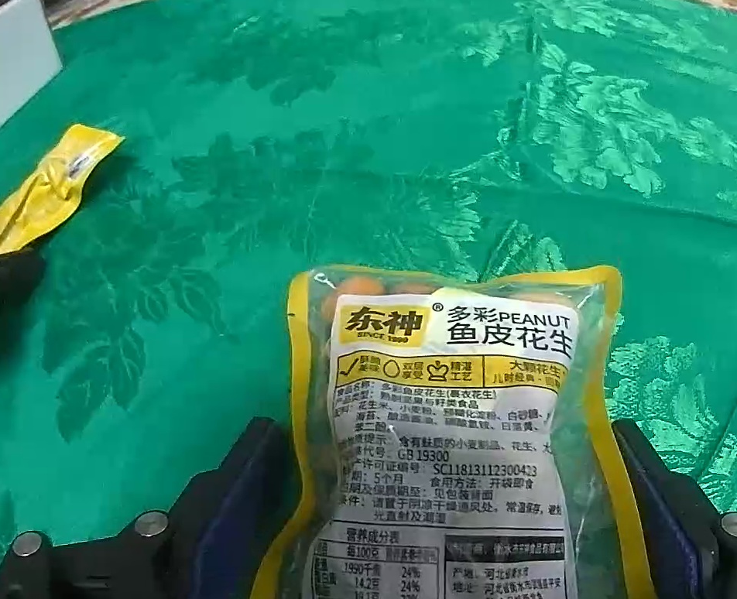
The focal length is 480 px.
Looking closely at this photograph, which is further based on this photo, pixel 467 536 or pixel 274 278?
pixel 274 278

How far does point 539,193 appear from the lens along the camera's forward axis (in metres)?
0.171

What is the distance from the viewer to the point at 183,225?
18.6 centimetres

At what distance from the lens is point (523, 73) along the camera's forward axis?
0.771 feet

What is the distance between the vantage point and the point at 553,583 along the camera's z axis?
0.078m

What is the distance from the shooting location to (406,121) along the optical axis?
8.34 inches

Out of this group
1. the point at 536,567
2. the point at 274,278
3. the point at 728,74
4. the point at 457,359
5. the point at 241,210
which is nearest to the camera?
the point at 536,567

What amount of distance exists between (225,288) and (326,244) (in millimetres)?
39

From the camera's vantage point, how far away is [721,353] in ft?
0.388

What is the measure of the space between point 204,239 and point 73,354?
68 mm

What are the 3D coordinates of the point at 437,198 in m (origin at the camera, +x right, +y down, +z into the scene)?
(0.025, -0.038, 0.175)

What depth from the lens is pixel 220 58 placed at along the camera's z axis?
0.301 meters

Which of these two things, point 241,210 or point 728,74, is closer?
point 241,210

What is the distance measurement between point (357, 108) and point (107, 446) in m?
0.186

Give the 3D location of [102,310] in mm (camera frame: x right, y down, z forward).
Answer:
(-103, 4, 163)

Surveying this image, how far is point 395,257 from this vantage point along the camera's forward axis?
159mm

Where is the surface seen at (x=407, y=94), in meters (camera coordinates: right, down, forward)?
(0.018, -0.105, 0.228)

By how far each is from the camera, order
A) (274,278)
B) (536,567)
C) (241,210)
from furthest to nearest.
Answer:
(241,210), (274,278), (536,567)

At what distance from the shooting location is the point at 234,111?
9.55 inches

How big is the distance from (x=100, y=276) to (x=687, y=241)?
0.756 feet

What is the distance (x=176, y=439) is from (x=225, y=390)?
0.021m

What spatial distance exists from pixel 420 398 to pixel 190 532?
56 mm

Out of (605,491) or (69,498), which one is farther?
(69,498)
